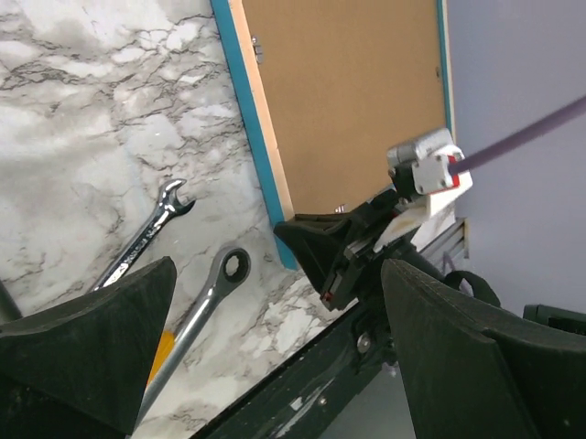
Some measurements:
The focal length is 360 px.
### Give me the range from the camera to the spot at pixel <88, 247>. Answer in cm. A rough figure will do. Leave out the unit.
24

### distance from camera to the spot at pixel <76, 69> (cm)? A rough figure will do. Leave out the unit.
23

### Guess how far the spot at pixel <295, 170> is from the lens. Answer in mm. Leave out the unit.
364

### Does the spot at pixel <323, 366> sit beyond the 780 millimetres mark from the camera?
no

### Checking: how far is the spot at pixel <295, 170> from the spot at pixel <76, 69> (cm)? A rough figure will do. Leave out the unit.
20

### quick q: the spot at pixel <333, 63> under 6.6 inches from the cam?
no

